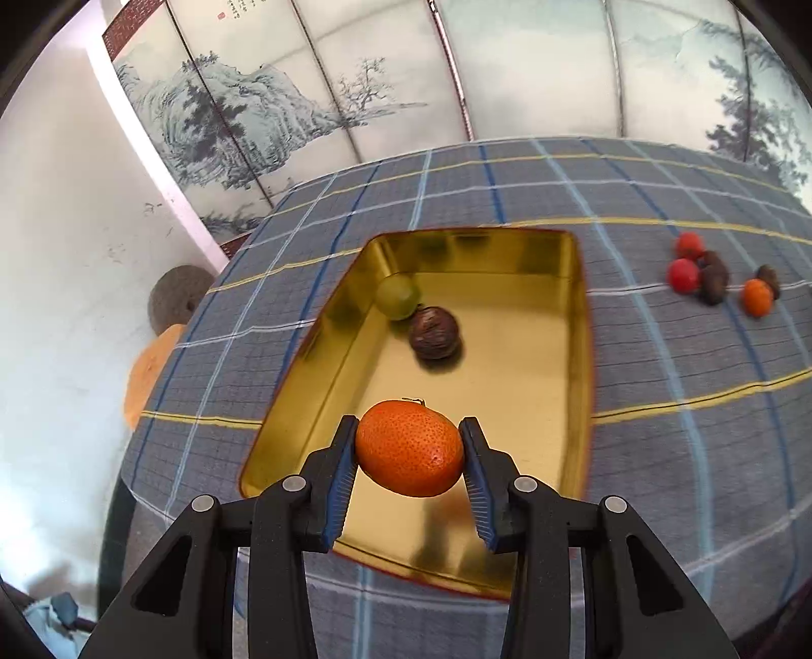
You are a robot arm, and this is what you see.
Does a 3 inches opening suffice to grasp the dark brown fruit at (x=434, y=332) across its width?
yep

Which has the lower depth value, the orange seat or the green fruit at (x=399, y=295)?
the green fruit

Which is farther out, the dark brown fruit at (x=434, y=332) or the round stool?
the round stool

